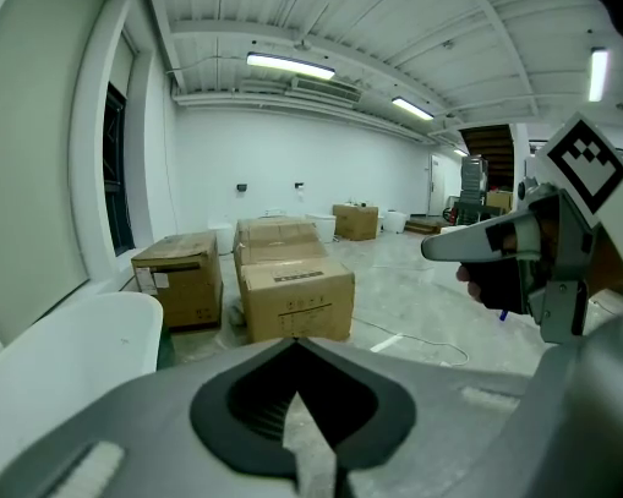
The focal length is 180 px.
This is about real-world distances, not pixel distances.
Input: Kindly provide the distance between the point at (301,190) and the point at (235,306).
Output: 2.81m
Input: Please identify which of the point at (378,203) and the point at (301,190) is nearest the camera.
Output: The point at (301,190)
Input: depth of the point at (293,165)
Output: 3.34m
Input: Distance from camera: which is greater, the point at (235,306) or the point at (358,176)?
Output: The point at (358,176)
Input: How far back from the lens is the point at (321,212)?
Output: 3.84m
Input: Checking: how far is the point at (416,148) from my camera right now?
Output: 4.79m
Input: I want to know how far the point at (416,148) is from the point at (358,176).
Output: 2.54m
